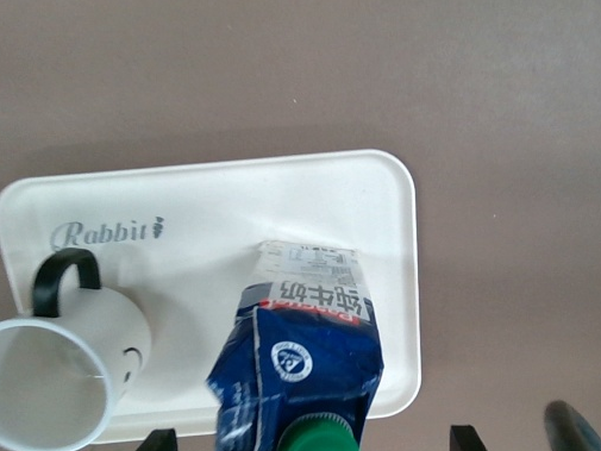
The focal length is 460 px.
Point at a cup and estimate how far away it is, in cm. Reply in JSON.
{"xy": [47, 376], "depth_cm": 33.6}
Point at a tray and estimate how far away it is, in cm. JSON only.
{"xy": [173, 235], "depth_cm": 34.8}
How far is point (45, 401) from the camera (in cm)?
32.5
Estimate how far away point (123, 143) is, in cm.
33.2
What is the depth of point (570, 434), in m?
0.114
